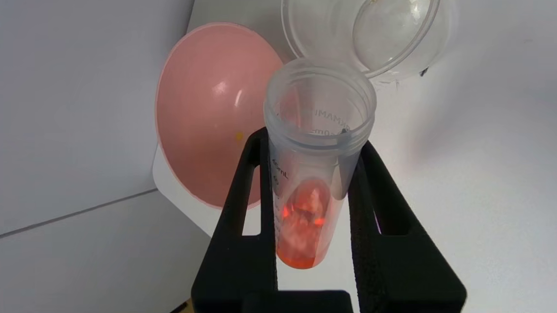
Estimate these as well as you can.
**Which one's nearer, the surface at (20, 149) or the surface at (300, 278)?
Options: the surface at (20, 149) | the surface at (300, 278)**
the surface at (20, 149)

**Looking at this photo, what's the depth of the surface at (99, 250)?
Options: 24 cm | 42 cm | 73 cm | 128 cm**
42 cm

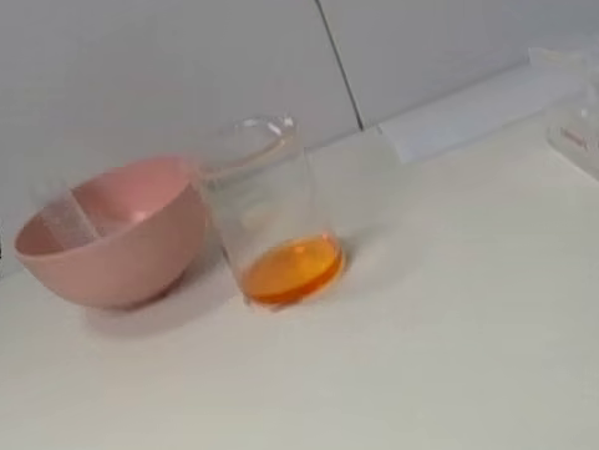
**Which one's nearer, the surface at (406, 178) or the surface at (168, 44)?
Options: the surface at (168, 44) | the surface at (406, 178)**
the surface at (406, 178)

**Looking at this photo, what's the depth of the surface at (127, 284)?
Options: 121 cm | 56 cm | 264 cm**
56 cm

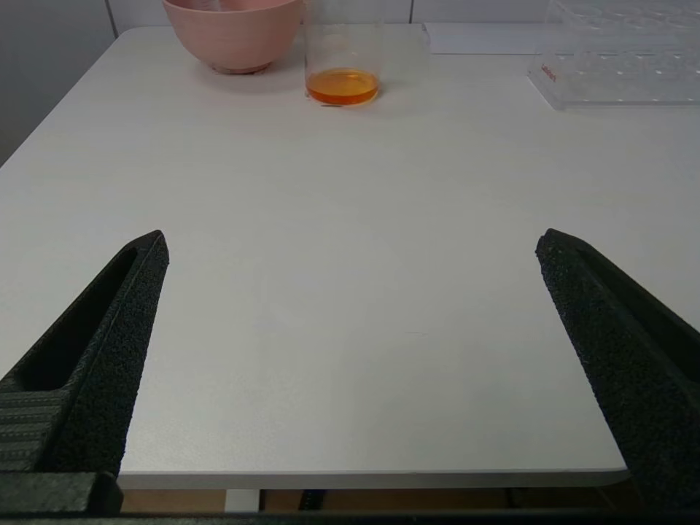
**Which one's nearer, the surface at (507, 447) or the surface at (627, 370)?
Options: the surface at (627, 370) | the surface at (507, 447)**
the surface at (627, 370)

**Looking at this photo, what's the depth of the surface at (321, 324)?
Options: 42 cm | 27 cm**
27 cm

